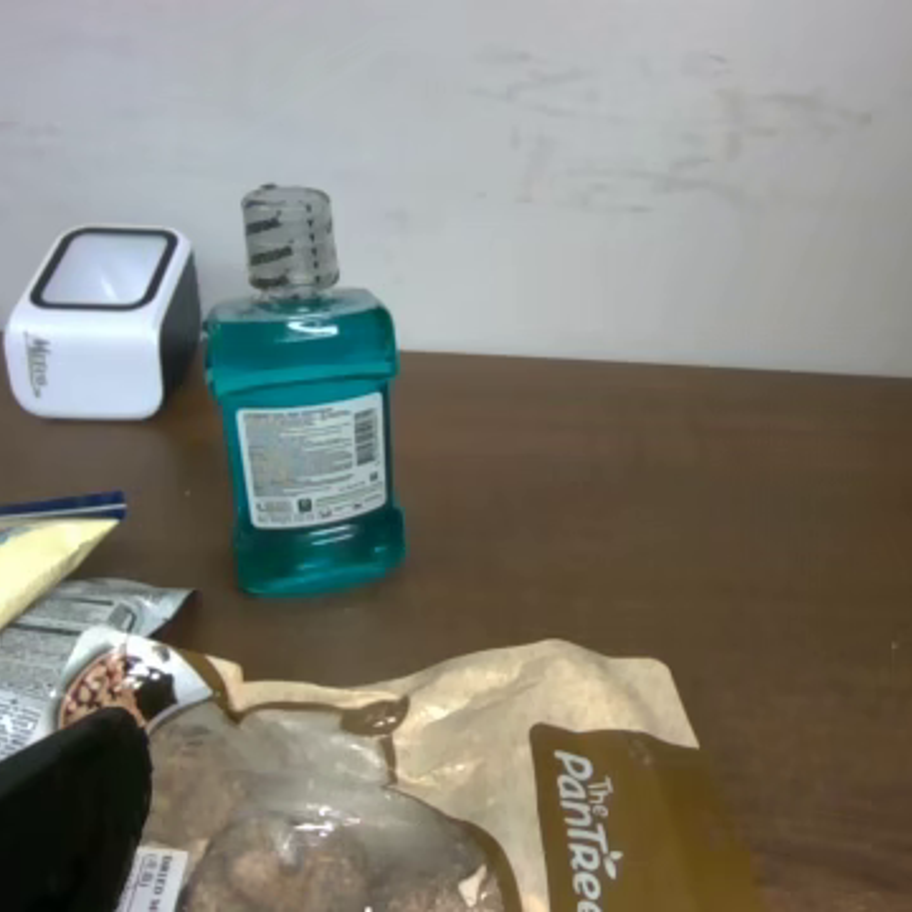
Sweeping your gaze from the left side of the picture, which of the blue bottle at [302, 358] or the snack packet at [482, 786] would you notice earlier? The blue bottle
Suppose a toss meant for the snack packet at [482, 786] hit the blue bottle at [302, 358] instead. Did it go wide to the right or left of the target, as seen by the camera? Left
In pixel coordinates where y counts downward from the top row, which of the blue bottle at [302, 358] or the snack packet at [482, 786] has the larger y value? The snack packet
